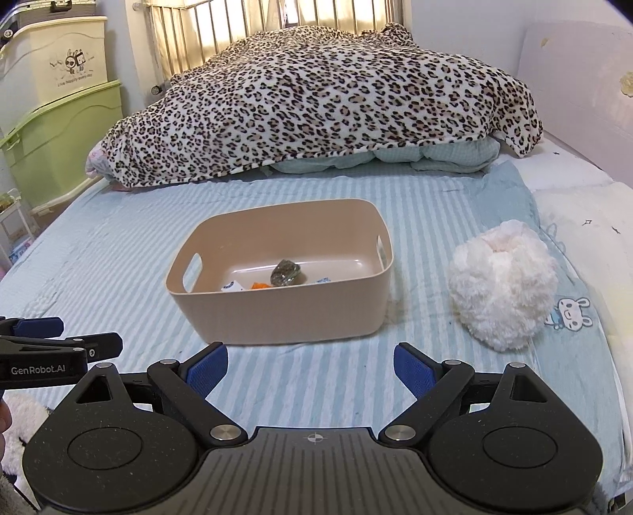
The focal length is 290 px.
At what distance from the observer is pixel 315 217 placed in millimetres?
484

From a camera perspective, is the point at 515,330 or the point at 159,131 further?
the point at 159,131

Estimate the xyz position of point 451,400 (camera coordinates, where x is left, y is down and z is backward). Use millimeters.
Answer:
(-36, 33, -69)

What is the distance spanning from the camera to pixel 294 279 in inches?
19.79

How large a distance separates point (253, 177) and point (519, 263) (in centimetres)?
74.8

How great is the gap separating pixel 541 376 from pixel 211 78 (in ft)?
3.695

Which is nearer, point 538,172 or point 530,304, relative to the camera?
point 530,304

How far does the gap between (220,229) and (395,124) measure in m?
0.515

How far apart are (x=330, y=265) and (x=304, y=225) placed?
8.4 cm

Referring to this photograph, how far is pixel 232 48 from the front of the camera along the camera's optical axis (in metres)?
1.244

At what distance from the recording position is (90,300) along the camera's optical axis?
49.5cm

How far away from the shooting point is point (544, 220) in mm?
515

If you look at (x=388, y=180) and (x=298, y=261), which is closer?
(x=298, y=261)

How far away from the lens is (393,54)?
0.618 m

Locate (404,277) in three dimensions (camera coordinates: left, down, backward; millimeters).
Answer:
(-144, 0, -469)

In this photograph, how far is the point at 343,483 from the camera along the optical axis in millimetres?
44

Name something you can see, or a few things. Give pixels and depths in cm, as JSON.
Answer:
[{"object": "beige bin", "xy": [277, 317], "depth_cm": 35.3}, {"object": "leopard blanket", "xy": [317, 111], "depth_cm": 67.6}, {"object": "white plush toy", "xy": [503, 285], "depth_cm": 31.9}]

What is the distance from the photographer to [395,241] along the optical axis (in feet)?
1.791
